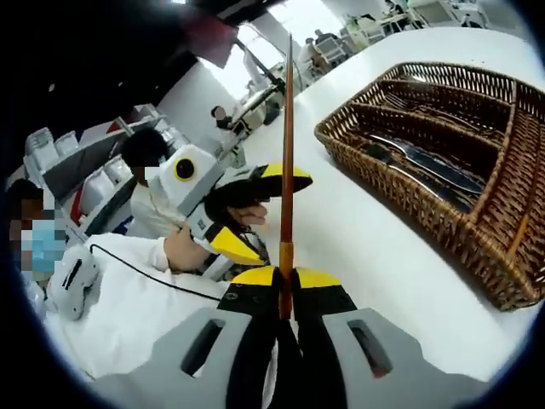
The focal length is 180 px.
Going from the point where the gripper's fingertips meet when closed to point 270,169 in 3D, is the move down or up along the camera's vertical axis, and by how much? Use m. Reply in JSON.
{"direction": "up", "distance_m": 0.077}

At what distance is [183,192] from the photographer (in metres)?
0.177

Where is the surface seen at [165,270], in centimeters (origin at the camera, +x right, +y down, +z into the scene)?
(-27.2, 18.7, 32.3)

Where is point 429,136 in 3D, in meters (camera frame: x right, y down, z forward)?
(0.161, -0.058, 0.143)

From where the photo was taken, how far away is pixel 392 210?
15.8 centimetres

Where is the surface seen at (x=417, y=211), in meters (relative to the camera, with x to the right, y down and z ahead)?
(0.111, 0.018, 0.118)

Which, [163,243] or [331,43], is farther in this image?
[331,43]

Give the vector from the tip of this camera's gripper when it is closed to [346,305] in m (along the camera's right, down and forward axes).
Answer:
(0.017, -0.003, -0.062)

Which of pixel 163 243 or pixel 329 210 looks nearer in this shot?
pixel 329 210

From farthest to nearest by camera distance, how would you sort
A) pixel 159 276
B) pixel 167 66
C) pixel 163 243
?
pixel 167 66 → pixel 163 243 → pixel 159 276

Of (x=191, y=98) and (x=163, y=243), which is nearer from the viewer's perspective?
(x=163, y=243)

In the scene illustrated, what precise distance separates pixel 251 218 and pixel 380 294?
0.188 m

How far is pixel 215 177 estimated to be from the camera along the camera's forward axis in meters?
0.203

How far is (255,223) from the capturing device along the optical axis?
0.253 metres

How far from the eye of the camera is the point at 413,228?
130mm

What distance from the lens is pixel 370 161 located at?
15.1 cm

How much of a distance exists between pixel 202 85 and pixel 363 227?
421.0 cm

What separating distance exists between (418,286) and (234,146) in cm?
348.8

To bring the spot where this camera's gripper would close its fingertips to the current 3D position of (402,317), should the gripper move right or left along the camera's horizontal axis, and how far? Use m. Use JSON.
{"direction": "right", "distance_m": 0.081}

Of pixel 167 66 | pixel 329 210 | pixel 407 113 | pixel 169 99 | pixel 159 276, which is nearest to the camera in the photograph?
pixel 407 113

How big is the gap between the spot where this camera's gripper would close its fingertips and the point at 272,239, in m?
0.126

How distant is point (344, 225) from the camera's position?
0.189 m

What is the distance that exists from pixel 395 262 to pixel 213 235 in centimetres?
15.8

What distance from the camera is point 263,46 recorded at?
3093mm

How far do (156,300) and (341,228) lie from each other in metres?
0.308

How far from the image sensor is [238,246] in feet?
0.418

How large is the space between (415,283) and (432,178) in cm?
10.2
